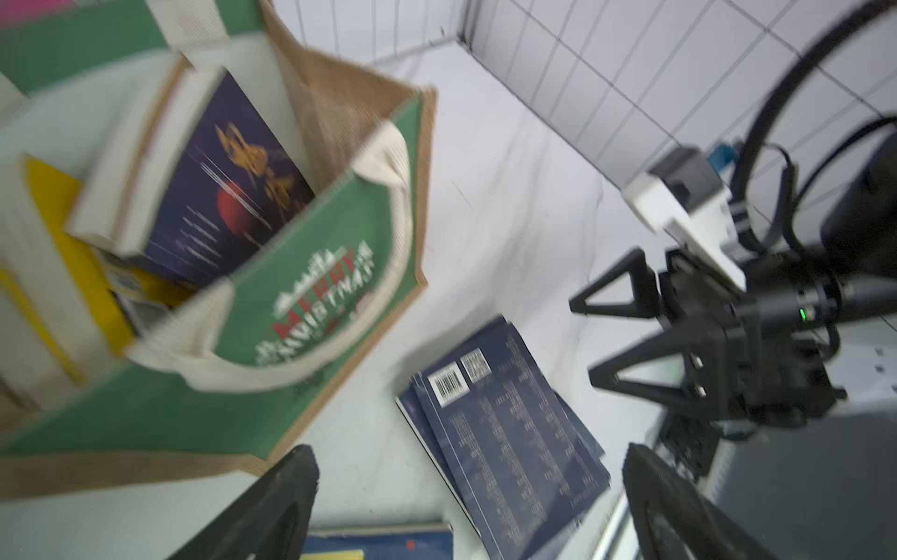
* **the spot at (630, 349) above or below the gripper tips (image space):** above
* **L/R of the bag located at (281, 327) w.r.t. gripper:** left
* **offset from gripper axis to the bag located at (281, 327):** left 11.1 centimeters, then down 2.2 centimeters
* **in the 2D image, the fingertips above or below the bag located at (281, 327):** below
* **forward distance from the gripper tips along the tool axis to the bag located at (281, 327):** 9.6 centimeters
